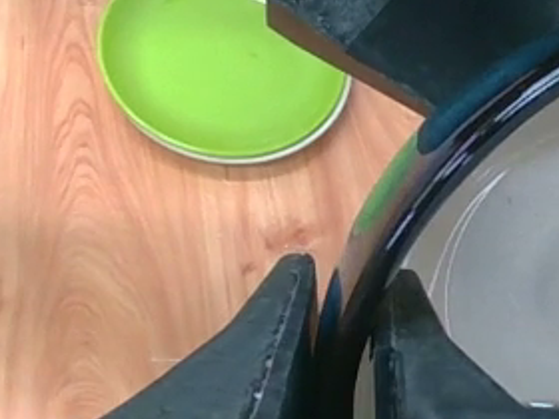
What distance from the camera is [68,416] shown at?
0.449 metres

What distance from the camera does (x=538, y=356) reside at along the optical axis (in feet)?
0.503

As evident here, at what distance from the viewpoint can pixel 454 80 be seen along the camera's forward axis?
0.166m

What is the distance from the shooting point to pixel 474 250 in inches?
5.49

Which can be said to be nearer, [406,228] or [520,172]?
[406,228]

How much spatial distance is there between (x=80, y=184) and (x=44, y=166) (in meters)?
0.024

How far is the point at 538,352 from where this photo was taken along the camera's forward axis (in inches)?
6.03

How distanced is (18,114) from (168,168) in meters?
0.093

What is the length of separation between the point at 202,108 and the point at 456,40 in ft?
1.219

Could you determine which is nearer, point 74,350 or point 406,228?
point 406,228

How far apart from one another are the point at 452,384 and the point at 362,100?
0.475 m

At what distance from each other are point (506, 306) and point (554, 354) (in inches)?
0.64

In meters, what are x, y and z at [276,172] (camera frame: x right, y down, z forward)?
(0.000, -0.023, 0.525)

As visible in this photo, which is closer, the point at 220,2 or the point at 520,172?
the point at 520,172

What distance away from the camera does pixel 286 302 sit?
0.120 metres

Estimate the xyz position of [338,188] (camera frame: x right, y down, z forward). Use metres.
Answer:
(0.037, -0.013, 0.523)

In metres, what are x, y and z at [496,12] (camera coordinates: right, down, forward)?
(0.044, -0.040, 0.167)

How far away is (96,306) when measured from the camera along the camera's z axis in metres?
0.477

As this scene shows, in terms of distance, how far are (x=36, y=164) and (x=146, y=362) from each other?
0.134 metres

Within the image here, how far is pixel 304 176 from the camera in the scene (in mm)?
525

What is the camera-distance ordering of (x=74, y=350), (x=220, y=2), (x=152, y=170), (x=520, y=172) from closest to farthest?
(x=520, y=172), (x=74, y=350), (x=152, y=170), (x=220, y=2)

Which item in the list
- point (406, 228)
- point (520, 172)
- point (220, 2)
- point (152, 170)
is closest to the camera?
point (406, 228)

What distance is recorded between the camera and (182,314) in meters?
0.480
